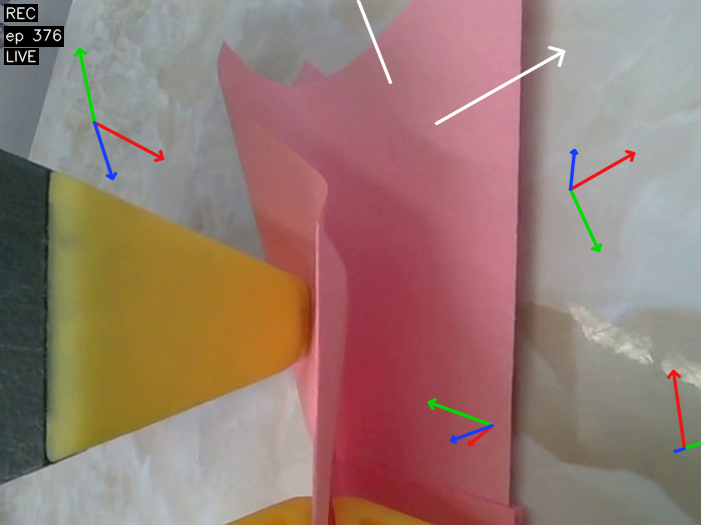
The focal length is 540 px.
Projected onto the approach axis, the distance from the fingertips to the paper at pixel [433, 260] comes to 2.4 centimetres.
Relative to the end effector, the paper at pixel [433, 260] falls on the right.
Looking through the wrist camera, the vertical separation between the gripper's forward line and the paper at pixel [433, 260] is 4.0 centimetres up.
